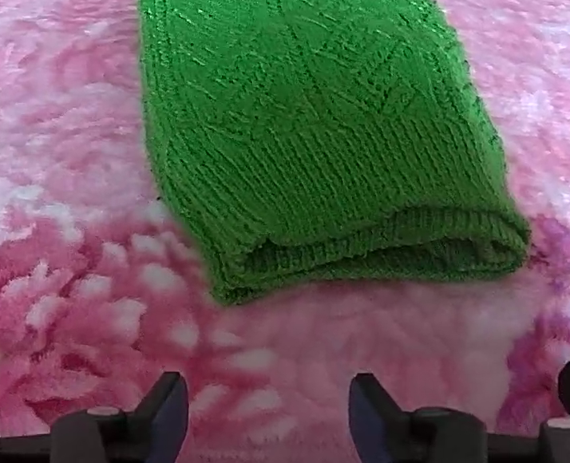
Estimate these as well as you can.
* **the surface at (x=123, y=149)/the surface at (x=339, y=445) closer to camera:** The surface at (x=339, y=445)
* **nearest pick (the surface at (x=209, y=445), the surface at (x=569, y=157)):** The surface at (x=209, y=445)
* **distance camera to the surface at (x=21, y=96):** 342mm
* **range the surface at (x=339, y=445) to the surface at (x=232, y=160):** 129mm
* **the surface at (x=115, y=188) z-depth:** 296mm
* **the surface at (x=232, y=160) depth from viewpoint:** 260mm
* **real distance the surface at (x=21, y=96) to the surface at (x=209, y=445):** 250mm
